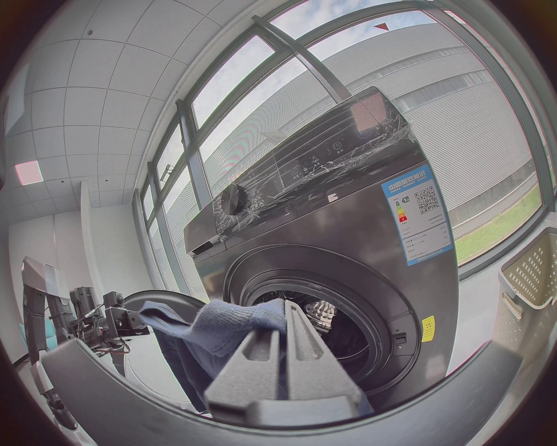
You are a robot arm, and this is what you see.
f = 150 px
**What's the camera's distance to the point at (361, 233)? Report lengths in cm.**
18.7

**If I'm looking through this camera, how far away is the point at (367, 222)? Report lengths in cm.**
18.1

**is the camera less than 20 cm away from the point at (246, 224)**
no

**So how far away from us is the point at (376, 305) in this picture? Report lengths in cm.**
19.1

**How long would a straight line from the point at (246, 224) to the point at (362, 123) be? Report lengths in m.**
0.250

